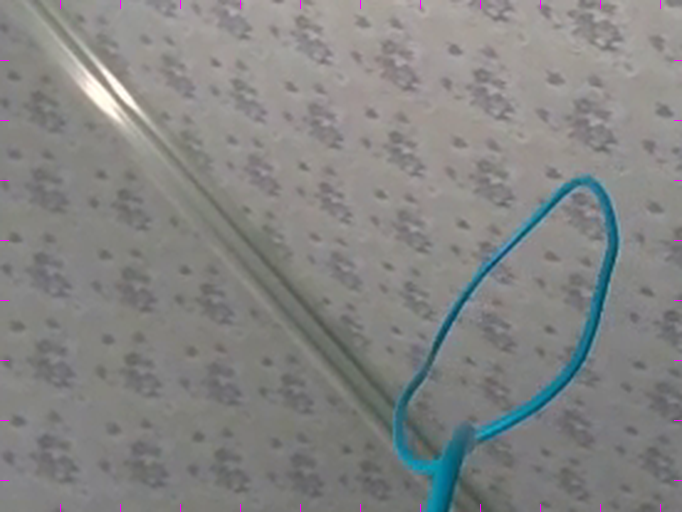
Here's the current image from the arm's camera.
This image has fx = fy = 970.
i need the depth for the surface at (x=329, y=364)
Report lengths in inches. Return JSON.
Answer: {"result_in": 41.8}
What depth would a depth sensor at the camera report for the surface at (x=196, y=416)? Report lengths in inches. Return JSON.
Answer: {"result_in": 38.1}
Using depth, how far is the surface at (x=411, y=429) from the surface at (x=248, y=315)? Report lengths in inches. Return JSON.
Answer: {"result_in": 9.1}
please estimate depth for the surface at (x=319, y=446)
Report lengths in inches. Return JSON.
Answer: {"result_in": 40.7}
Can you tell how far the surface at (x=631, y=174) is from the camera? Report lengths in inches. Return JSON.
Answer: {"result_in": 29.3}
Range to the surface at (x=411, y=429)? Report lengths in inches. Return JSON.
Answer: {"result_in": 43.4}
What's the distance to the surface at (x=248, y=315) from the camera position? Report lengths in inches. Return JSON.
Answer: {"result_in": 41.0}
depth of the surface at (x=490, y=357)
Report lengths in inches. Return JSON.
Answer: {"result_in": 37.8}
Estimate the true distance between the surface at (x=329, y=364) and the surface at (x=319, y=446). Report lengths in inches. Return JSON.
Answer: {"result_in": 3.5}
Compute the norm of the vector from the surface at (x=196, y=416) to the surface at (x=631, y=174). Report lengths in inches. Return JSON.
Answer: {"result_in": 19.1}
